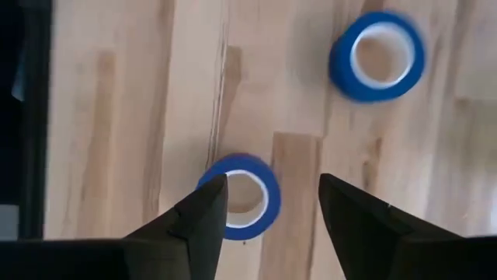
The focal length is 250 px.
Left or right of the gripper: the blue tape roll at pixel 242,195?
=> left
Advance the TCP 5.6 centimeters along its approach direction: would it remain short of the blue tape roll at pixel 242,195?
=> yes
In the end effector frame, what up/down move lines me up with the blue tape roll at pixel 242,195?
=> down: 6.2 centimeters
